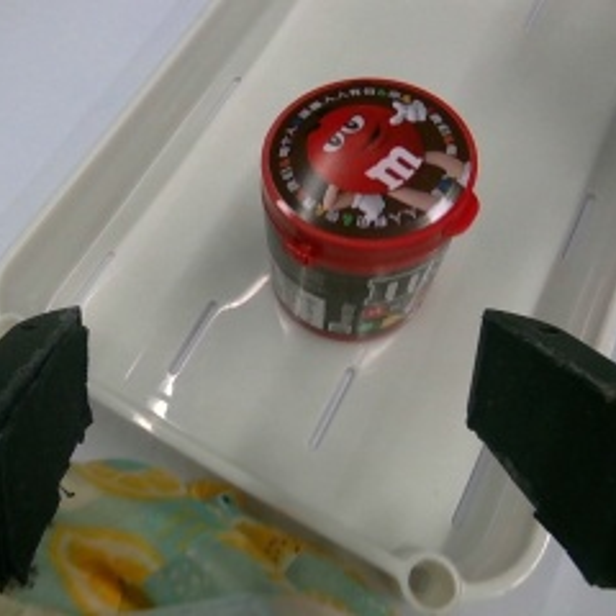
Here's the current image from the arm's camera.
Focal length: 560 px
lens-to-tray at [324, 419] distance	22cm.
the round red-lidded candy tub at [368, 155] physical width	6cm.
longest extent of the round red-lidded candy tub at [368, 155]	9cm.
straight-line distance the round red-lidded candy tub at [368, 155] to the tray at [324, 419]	10cm.
